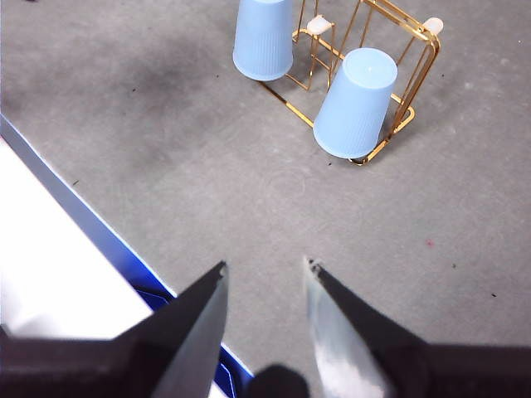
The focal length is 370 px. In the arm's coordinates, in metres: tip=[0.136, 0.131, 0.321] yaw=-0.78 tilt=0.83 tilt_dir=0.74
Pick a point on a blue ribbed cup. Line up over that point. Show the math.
Blue ribbed cup: at (349, 120)
Spot straight below the gripper: (254, 354)
Error right in the image ~ 0.095 m
Error up in the image ~ 0.229 m
Image right, in the arm's axes = (cos(yaw), sin(yaw)) = (cos(-0.78), sin(-0.78)) = (0.711, -0.703)
Image up, in the arm's axes = (-sin(yaw), cos(yaw)) = (0.703, 0.711)
Move = error right * image right + error up * image up = 0.095 * (0.711, -0.703) + 0.229 * (0.703, 0.711) = (0.229, 0.096) m
Target = tip + move = (0.136, 0.131) + (0.229, 0.096) = (0.365, 0.227) m
Length of the move = sqrt(0.229**2 + 0.096**2) = 0.248 m
Lined up to begin with (within 0.02 m)? 0.248 >= 0.02, so no
